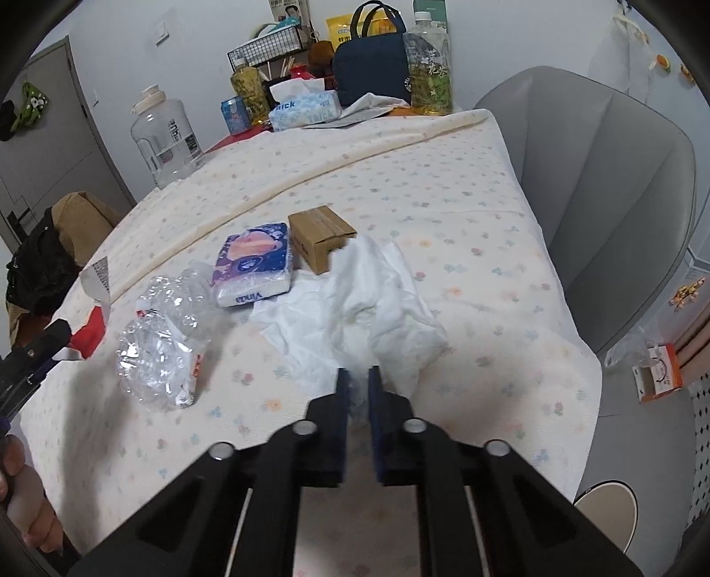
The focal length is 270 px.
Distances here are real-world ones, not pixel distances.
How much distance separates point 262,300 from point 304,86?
1.663 feet

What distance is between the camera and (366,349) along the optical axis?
12.9 cm

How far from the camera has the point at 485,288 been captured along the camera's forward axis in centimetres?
16.0

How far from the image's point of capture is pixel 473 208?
0.213m

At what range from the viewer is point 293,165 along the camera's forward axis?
12.76 inches

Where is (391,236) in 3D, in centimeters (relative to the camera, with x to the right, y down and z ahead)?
(2.7, -5.2, 20.3)

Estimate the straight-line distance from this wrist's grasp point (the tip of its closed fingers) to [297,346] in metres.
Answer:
0.037

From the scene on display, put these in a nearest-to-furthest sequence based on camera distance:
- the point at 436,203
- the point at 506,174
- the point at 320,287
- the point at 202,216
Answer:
the point at 320,287 < the point at 436,203 < the point at 506,174 < the point at 202,216

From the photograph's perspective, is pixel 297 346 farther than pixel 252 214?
No

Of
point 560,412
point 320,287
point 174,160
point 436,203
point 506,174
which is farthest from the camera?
point 174,160

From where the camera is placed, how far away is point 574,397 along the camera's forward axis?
108 millimetres

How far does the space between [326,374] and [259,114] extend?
2.692ft

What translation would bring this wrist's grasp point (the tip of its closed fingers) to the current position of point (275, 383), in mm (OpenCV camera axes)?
(-46, 8, 15)

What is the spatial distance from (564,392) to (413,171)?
25.5 cm

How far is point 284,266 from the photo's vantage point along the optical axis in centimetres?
17.3

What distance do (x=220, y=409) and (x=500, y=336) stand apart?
166 millimetres

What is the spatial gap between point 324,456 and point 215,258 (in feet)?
0.718

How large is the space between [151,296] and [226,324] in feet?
0.191

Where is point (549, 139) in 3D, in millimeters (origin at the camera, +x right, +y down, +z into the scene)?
(355, -303, 334)

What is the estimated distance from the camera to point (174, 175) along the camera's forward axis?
0.401 meters

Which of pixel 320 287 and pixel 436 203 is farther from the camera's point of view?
pixel 436 203

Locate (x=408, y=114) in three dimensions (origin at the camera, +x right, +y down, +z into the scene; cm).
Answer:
(10.7, -37.8, 43.9)

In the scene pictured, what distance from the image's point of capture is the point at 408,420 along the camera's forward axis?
8.0 cm

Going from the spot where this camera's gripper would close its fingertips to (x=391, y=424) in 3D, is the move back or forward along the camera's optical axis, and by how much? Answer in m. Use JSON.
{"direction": "back", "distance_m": 0.047}

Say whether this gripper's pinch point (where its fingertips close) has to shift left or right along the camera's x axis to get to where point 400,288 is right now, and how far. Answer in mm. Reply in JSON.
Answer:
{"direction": "right", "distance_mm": 22}

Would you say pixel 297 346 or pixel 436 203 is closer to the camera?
pixel 297 346

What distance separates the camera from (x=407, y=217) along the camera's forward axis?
0.705 ft
